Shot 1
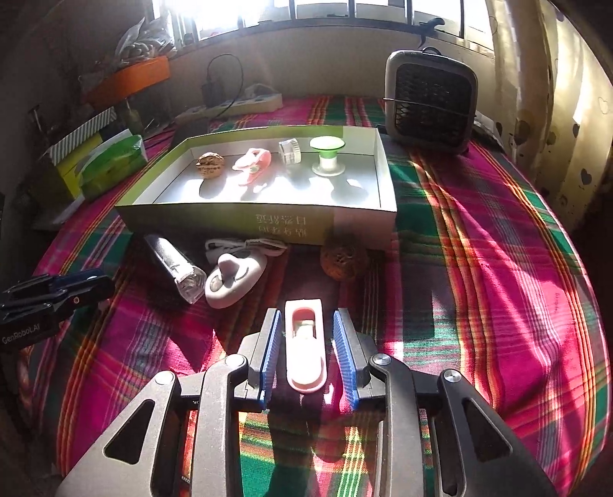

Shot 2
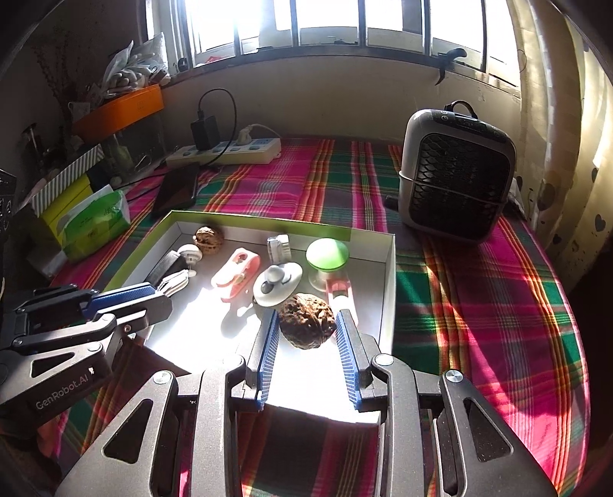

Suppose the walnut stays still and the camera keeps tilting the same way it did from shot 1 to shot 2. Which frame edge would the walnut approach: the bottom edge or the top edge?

the bottom edge

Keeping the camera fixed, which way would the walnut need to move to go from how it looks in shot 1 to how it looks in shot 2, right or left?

right

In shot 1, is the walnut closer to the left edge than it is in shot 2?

yes

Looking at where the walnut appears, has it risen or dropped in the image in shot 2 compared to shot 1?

dropped

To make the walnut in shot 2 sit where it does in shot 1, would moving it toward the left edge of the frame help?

yes

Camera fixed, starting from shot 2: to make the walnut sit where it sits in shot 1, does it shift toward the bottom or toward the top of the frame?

toward the top

